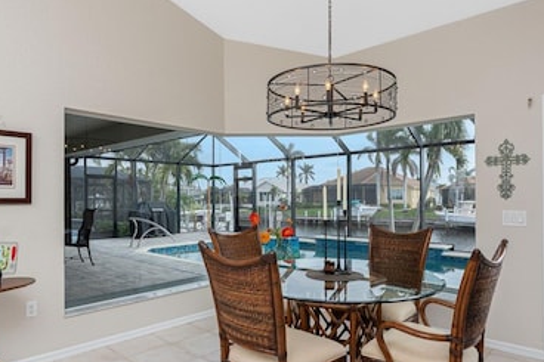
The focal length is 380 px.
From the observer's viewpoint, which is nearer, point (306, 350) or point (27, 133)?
point (306, 350)

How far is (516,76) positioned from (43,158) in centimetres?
406

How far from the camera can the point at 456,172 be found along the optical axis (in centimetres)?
446

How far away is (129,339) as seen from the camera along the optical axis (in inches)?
143

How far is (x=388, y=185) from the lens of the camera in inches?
201

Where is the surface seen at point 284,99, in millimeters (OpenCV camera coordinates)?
(83, -557, 2663)

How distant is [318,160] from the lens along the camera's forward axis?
18.2ft

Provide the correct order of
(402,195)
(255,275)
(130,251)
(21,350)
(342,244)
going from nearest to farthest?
(255,275)
(21,350)
(130,251)
(402,195)
(342,244)

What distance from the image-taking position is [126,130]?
3993 millimetres

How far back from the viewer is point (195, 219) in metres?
4.91

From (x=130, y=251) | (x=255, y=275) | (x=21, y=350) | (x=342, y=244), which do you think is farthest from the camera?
(x=342, y=244)

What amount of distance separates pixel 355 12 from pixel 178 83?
1972 mm

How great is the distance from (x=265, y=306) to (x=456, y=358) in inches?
39.5

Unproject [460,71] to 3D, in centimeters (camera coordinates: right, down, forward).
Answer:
(178, -103, 369)

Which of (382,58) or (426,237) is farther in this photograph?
(382,58)

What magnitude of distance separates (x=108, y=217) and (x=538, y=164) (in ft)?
13.2

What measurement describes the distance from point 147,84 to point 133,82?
0.15m

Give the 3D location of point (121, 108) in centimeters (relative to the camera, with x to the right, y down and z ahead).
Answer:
(-143, -68, 363)

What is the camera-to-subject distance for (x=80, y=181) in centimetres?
363

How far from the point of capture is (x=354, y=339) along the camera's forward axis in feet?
7.77

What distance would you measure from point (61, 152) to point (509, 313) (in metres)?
4.12

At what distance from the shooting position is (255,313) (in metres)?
1.91
